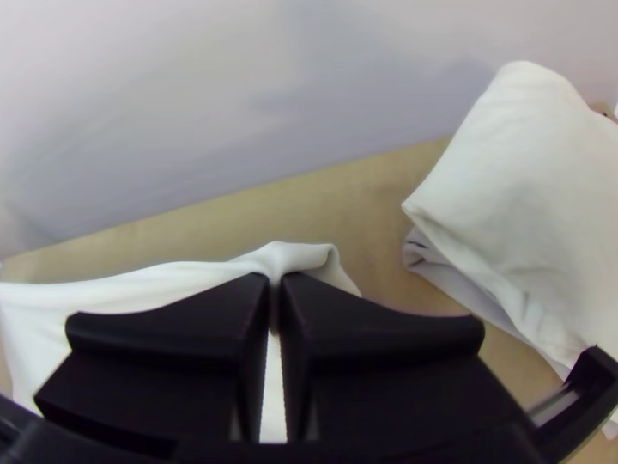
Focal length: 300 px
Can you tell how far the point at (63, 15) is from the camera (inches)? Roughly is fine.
It's 6 in away.
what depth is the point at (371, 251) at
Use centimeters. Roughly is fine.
Somewhere near 22 cm.
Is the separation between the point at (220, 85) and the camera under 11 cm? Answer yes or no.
no
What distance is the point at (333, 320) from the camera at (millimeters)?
It's about 54 mm away.
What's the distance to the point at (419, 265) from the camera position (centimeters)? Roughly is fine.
That's 20 cm.
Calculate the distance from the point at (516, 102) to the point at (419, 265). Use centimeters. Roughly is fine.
Close to 13 cm.
